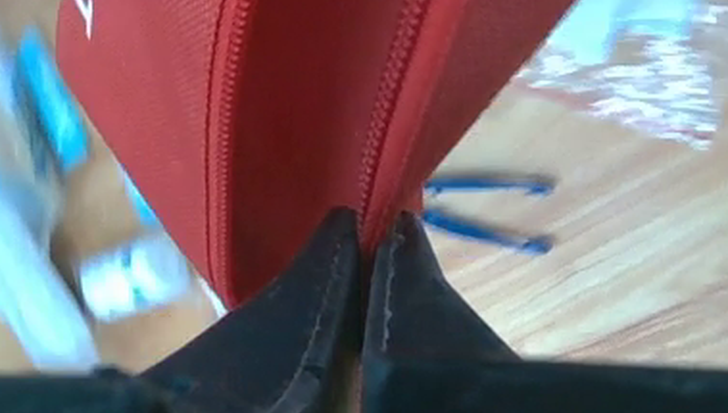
How far is the surface at (619, 214) from me, looking through this camera?
A. 13 in B. 27 in C. 120 in D. 57 in
A

How far would I have to move to get from the surface at (2, 225) to the surface at (54, 95) in a straight line?
A. 3 in B. 2 in
A

Tell me the distance from the viewpoint to the surface at (264, 216).
A. 9 in B. 6 in
B

Let me know the depth of the surface at (408, 6).
A. 4 in B. 2 in
A

